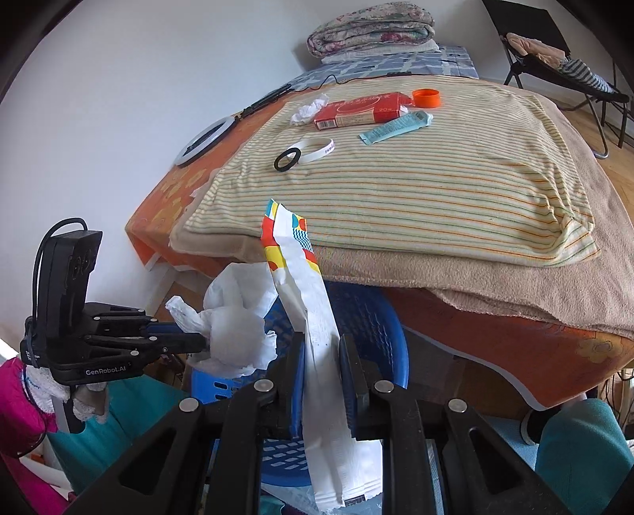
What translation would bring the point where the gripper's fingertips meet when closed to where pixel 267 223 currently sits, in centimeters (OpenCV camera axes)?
(-3.3, -6.8, 1.5)

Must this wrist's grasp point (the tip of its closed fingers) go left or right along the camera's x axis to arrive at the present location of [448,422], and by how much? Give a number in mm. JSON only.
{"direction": "right", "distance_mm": 39}

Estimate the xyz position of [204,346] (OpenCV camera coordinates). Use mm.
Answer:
(-102, 63, 193)

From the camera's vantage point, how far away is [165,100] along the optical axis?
0.597m

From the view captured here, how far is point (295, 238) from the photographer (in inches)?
5.99

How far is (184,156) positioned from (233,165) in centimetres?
39.6

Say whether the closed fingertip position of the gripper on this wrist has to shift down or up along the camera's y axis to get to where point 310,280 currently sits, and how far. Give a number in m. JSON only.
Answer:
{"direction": "up", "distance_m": 0.034}

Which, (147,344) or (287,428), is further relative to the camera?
(147,344)

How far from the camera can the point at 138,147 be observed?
59.0 centimetres

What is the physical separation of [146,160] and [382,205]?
2.841 ft

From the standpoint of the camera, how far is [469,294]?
5.90 inches

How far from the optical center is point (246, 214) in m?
0.286

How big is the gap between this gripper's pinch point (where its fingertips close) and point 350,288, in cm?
15.3

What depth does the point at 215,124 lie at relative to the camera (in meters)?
0.700

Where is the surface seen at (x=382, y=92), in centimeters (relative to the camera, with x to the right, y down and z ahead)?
(12.3, -35.2, 36.2)

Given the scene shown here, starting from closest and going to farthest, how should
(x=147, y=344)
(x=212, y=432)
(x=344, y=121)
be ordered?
(x=212, y=432), (x=147, y=344), (x=344, y=121)

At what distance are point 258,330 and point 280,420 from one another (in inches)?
5.13

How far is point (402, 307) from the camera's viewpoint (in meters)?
0.240

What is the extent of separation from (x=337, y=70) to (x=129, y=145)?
3.013ft

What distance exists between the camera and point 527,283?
5.15 inches

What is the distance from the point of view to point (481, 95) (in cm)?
26.9

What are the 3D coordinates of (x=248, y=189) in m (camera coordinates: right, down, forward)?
(-0.099, -0.121, 0.318)

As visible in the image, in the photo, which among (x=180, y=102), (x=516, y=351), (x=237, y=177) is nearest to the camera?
(x=516, y=351)

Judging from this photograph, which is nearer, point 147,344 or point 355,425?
point 355,425

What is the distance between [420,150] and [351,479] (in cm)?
29.9

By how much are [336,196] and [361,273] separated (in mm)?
95

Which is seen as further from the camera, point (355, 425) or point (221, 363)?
point (221, 363)
